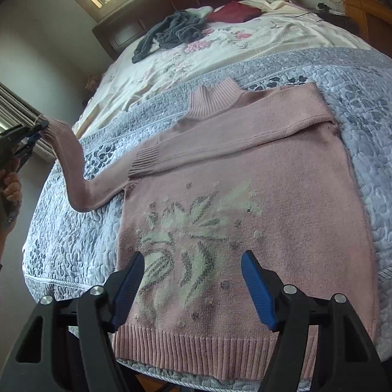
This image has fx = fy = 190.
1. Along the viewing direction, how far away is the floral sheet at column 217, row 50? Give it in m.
0.625 m
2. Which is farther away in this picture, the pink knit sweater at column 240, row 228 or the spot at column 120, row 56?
the spot at column 120, row 56
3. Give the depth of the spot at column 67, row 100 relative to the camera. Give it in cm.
136.6 cm
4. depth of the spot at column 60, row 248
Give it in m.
0.426 m
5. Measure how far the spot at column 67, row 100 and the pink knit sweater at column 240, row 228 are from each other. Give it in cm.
203.2 cm
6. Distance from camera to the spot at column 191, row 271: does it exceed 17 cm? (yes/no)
yes
